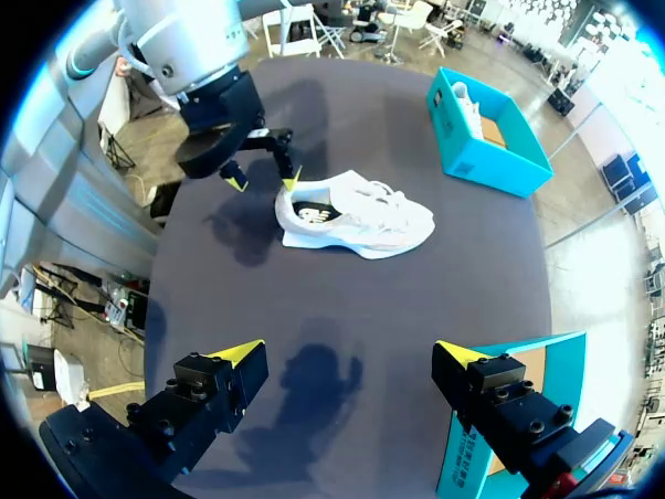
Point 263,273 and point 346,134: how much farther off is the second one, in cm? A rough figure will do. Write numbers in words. Thirteen centimetres
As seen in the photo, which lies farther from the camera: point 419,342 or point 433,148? Point 433,148
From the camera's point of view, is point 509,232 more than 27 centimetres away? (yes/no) Yes
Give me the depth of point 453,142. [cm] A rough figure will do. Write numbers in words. Forty-six centimetres
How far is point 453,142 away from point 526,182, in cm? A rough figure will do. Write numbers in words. Twenty-four centimetres
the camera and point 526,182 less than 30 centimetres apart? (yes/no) No
